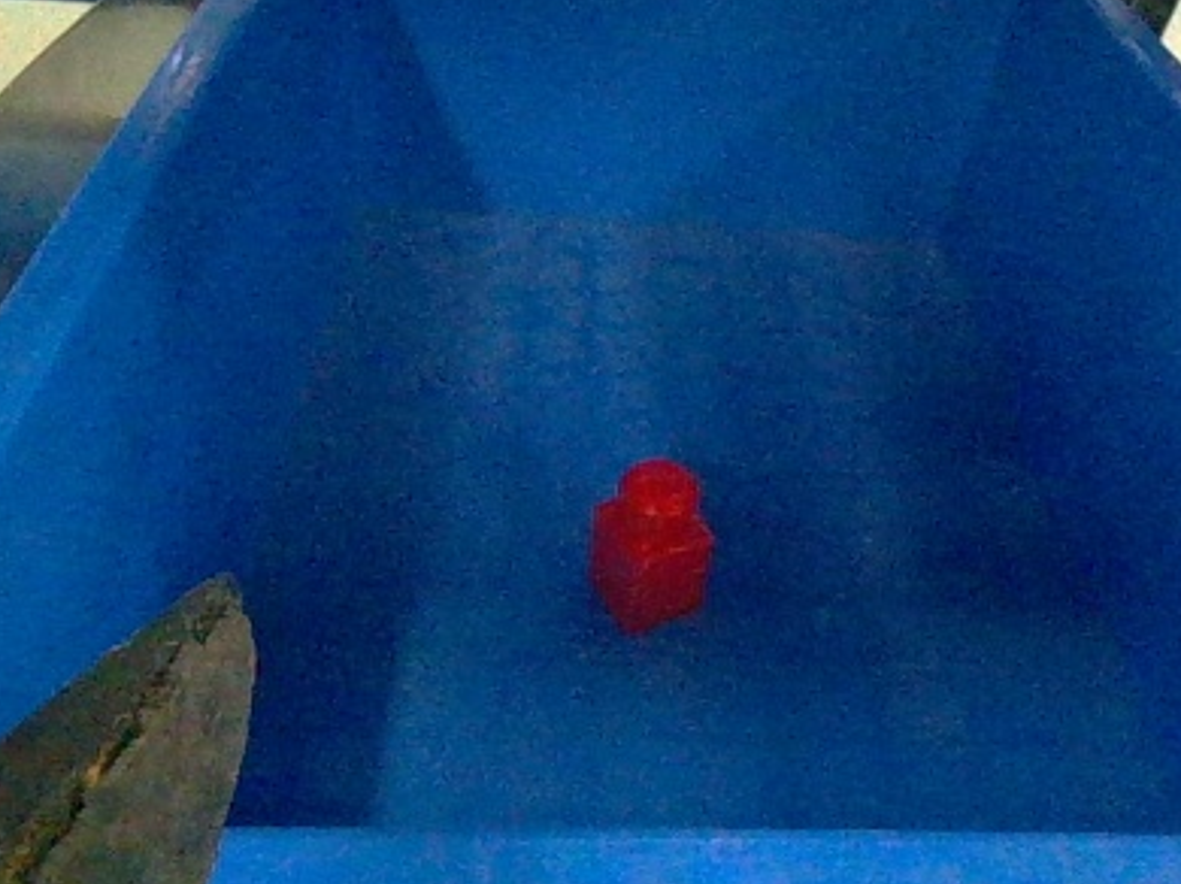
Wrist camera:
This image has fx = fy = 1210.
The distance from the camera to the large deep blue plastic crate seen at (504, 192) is sixty-four centimetres.
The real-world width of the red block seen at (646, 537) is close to four centimetres.
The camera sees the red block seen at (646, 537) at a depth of forty centimetres.
